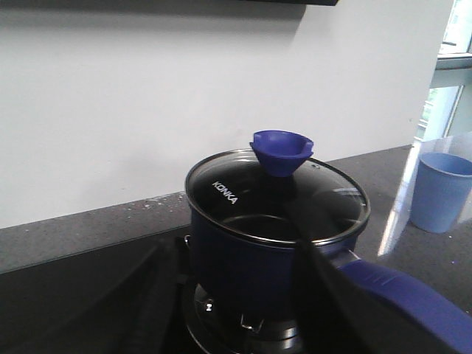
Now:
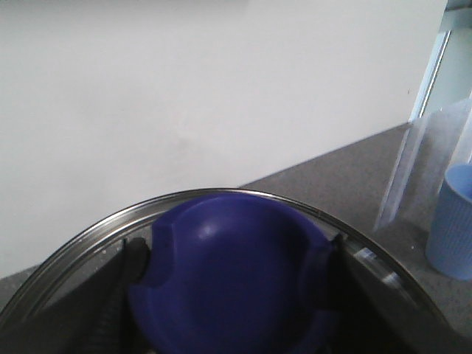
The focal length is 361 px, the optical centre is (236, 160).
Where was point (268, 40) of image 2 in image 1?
[301, 66]
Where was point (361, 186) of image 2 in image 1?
[367, 179]
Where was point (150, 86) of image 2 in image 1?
[223, 88]
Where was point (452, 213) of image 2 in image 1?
[424, 180]
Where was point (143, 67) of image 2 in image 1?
[220, 75]
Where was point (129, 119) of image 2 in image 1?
[208, 108]
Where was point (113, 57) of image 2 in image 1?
[205, 67]
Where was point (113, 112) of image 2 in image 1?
[199, 102]
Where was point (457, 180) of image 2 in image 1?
[430, 161]
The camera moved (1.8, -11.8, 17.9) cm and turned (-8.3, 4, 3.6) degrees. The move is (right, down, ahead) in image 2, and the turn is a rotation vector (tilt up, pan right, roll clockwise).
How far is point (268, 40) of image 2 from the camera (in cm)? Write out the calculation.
Match in image 1: (301, 66)
Lens distortion: small
Corrected for the turn = (301, 66) rotated by (8.3, -4, -3.6) degrees = (270, 5)
Disparity in y = 5 - 40 = -35 px
Pixels from centre = 5 - 160 = -155 px
Depth = (focal length * move down - pixels from centre * move ahead) / disparity = (361 * (-11.8) - (-155) * 17.9) / (-35) = (-4259.8 - (-2774.5)) / (-35) = -1485.3 / (-35) = 42.4 cm
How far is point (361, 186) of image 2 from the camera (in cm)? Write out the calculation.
Match in image 1: (367, 179)
Lens distortion: small
Corrected for the turn = (367, 179) rotated by (8.3, -4, -3.6) degrees = (339, 119)
Disparity in y = 119 - 186 = -67 px
Pixels from centre = 119 - 160 = -41 px
Depth = (focal length * move down - pixels from centre * move ahead) / disparity = (361 * (-11.8) - (-41) * 17.9) / (-67) = (-4259.8 - (-733.9)) / (-67) = -3525.9 / (-67) = 52.6 cm
